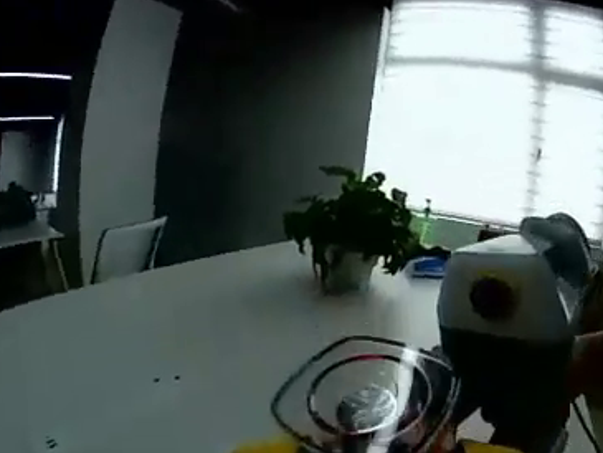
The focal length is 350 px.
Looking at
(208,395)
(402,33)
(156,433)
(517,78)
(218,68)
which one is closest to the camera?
(156,433)

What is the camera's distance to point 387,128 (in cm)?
249.3

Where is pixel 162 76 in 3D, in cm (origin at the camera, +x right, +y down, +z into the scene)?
(-124.5, -130.4, 266.7)

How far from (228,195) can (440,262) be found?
2.341 metres

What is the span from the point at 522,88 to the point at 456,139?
2.060 feet

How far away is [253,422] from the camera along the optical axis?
0.383 m

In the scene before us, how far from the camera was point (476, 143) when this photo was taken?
2.152 metres

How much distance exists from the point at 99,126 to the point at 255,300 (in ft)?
7.393

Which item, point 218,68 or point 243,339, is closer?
point 243,339

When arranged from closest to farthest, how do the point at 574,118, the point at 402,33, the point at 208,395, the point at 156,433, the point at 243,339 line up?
1. the point at 156,433
2. the point at 208,395
3. the point at 243,339
4. the point at 574,118
5. the point at 402,33

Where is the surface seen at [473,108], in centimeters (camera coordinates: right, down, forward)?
(114.2, -87.5, 214.4)

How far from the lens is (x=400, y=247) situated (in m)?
0.900

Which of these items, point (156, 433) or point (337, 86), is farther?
point (337, 86)

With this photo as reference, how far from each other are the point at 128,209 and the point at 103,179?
0.354 metres

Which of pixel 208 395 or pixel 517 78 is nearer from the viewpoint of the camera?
pixel 208 395

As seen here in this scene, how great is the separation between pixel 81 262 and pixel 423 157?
2.645m

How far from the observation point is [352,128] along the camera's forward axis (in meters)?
2.571

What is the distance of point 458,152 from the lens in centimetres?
222.8

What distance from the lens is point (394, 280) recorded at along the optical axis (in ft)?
3.588

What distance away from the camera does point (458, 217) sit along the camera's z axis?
2237mm

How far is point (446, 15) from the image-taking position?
217.8 cm

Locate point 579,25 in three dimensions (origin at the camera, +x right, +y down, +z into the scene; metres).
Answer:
(1.815, -1.594, 1.614)

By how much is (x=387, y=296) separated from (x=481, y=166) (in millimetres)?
1689
